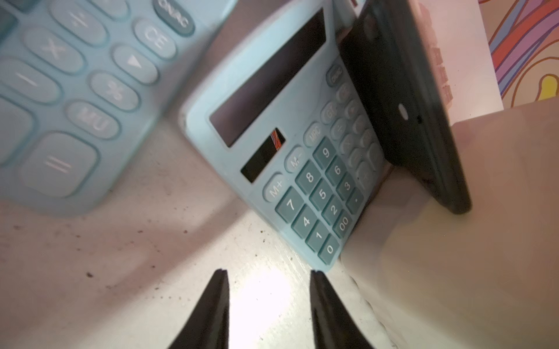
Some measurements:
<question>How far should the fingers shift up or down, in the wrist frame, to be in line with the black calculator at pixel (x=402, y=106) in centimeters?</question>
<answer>up: 7.0</answer>
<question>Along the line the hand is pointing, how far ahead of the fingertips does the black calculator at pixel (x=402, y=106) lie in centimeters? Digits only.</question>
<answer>4.8</answer>
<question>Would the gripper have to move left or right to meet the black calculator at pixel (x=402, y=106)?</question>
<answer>right</answer>
